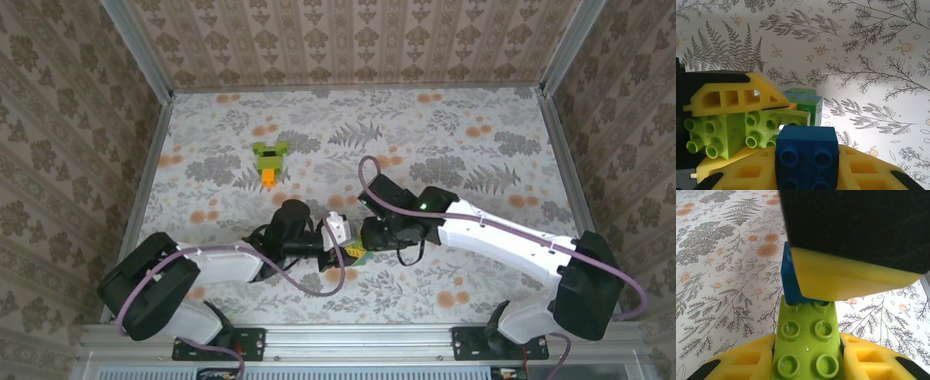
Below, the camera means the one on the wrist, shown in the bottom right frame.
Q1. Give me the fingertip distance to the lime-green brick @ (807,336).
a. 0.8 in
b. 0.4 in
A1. a.

